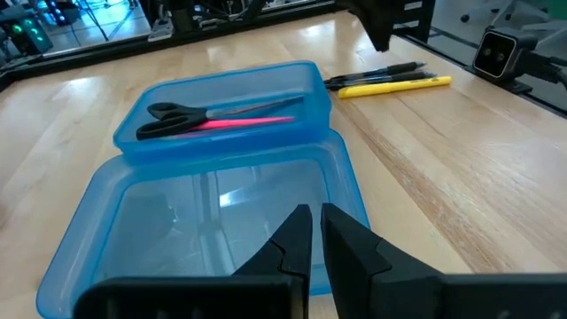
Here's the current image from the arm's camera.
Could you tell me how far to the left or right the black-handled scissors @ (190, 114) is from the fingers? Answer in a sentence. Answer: Measured sideways from the fingers, the position of the black-handled scissors @ (190, 114) is 12cm to the left.
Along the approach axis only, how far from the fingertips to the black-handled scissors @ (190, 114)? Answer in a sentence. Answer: The axial distance from the jaws to the black-handled scissors @ (190, 114) is 23cm.
